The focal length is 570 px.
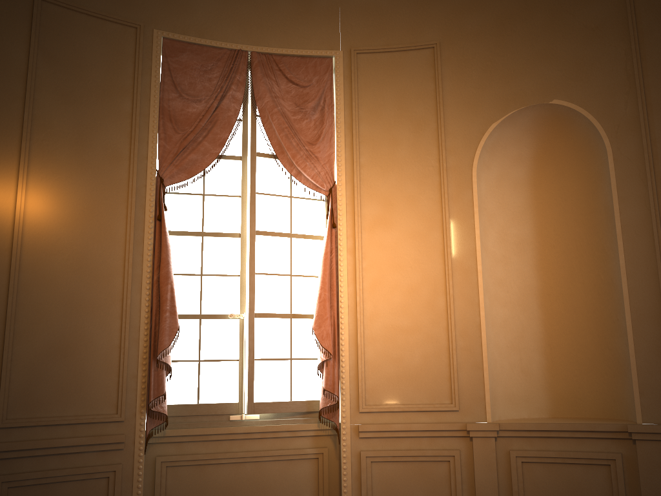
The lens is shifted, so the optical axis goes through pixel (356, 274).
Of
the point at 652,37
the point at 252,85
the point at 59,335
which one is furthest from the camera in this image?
the point at 252,85

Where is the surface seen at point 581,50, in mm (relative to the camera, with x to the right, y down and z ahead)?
(1603, -1602, 4090)

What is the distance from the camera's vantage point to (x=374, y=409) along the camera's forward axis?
13.2 feet

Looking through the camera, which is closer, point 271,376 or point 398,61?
point 271,376

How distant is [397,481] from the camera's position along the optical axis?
3.96 meters

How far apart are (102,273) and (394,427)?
2.22 m

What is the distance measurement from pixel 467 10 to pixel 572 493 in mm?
3602

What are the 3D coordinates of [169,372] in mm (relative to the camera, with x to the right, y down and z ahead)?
(-1247, 651, 3807)

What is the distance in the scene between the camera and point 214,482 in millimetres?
4018

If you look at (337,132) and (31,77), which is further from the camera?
(337,132)

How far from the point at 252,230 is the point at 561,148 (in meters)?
2.44

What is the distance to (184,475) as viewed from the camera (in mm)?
3982

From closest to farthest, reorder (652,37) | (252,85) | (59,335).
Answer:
(59,335) → (652,37) → (252,85)

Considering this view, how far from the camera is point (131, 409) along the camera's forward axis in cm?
371

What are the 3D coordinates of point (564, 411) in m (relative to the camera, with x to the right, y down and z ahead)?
(1.52, 1.01, 4.19)

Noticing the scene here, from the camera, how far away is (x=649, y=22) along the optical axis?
386 centimetres

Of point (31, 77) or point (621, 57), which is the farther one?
point (621, 57)

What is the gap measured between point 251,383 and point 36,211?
1790 millimetres

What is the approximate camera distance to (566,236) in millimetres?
4364

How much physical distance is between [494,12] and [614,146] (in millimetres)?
1438

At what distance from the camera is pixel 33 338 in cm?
349

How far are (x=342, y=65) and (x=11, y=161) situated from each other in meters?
2.44

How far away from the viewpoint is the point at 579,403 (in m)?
4.15
